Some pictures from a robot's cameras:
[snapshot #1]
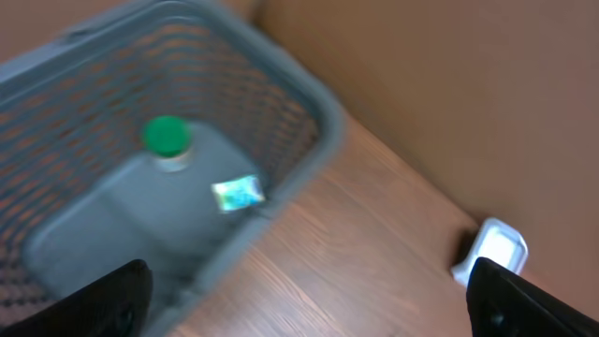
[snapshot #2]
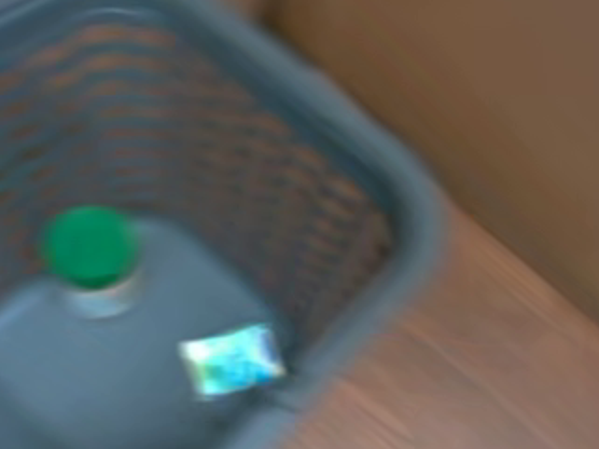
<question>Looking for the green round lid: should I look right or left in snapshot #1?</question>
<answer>left</answer>
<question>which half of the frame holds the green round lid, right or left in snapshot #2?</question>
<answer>left</answer>
